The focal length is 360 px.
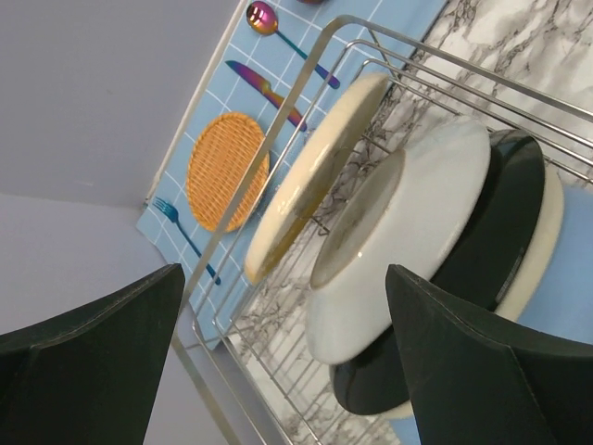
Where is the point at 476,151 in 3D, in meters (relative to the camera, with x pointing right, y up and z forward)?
(0.103, 0.044, 0.208)

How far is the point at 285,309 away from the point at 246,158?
219 millimetres

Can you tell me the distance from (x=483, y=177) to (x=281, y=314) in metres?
0.343

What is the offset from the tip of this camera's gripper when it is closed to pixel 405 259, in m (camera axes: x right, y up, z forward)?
(0.065, 0.001, 0.050)

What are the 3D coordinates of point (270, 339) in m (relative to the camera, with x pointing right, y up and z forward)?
(-0.039, -0.152, 0.488)

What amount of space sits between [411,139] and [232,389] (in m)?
0.410

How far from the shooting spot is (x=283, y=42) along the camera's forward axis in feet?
1.670

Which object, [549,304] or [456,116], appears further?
[456,116]

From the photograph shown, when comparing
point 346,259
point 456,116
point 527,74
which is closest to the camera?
point 346,259

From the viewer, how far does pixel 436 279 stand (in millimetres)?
185

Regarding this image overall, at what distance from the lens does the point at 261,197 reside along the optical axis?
1.669 feet

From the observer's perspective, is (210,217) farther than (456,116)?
Yes

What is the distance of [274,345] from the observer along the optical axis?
0.483m

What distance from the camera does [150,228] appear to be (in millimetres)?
677

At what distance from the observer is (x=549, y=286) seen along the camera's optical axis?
160 millimetres

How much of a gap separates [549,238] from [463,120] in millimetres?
118

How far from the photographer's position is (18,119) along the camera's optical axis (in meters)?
0.510

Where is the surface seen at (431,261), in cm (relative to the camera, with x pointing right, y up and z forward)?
(6.8, -1.8, 18.7)

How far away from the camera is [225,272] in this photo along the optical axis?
0.549 m

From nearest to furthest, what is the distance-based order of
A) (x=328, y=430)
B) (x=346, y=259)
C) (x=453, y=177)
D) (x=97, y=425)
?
(x=97, y=425) → (x=453, y=177) → (x=346, y=259) → (x=328, y=430)

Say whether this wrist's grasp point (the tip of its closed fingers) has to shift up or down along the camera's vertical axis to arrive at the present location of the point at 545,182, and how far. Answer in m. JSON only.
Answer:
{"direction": "up", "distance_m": 0.041}

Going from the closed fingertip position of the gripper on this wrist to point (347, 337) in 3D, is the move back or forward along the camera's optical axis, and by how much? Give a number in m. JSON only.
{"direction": "forward", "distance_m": 0.068}

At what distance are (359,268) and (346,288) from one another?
0.016 meters

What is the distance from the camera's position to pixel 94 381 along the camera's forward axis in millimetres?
86

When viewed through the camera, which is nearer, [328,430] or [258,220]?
[328,430]

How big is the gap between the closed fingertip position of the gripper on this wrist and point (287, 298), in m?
0.334

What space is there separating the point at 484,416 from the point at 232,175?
50.0 centimetres
